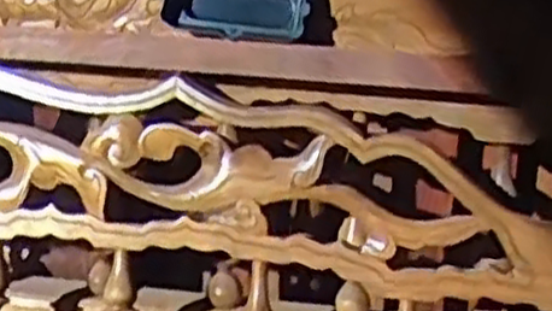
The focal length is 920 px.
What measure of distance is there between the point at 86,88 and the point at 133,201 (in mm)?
102

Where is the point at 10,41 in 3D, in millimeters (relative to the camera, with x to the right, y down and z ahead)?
(-210, -90, 718)

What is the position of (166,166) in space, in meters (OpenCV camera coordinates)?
(-0.084, 0.009, 0.711)

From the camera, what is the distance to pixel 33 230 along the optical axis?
723mm

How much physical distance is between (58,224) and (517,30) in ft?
1.32

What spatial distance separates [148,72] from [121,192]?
0.10 meters

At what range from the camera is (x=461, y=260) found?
69.7 centimetres

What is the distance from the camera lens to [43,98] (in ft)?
2.38

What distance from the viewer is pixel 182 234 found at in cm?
69.6

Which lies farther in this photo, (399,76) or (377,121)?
(377,121)

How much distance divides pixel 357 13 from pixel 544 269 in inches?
9.21

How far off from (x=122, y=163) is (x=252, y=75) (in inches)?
4.98

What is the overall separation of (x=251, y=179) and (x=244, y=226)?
0.04 m

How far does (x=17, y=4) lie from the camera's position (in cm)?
75.3

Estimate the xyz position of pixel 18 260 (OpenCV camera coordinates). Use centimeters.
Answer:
(-24.7, 10.1, 87.1)

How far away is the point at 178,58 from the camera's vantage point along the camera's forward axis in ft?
2.33

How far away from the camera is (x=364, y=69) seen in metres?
0.68

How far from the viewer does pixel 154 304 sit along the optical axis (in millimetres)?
808

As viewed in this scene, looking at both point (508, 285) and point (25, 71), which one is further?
point (25, 71)

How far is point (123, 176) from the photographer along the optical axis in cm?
70.2

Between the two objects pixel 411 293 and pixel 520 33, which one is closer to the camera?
pixel 411 293
